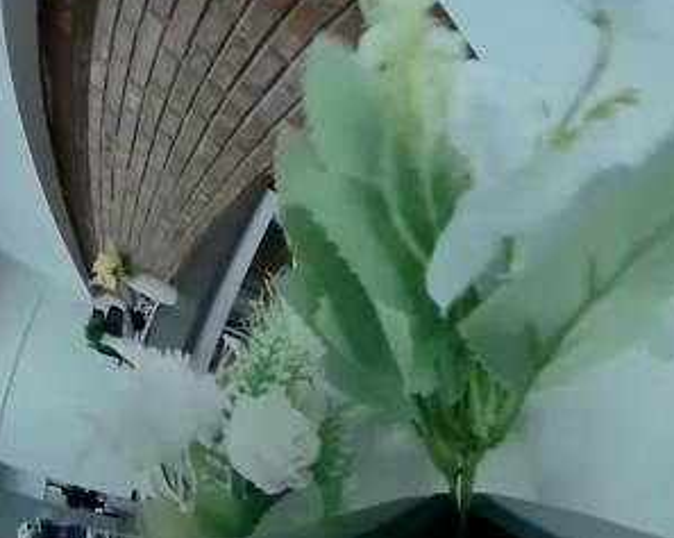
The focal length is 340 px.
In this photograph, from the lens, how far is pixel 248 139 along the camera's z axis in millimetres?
862

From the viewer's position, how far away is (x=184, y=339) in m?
0.85

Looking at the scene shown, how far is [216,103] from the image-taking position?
0.79 meters

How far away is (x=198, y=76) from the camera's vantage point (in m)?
0.73

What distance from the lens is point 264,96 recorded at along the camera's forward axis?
0.72 m
